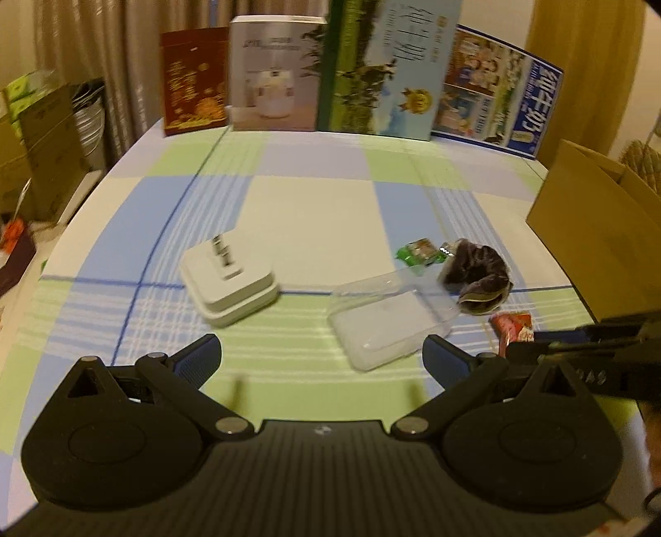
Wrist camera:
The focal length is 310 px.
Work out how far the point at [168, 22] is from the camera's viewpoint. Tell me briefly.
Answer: 91 cm, roughly.
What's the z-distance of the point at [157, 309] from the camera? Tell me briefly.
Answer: Maybe 21 cm.
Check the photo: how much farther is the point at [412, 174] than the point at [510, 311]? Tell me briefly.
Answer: Estimated 15 cm.
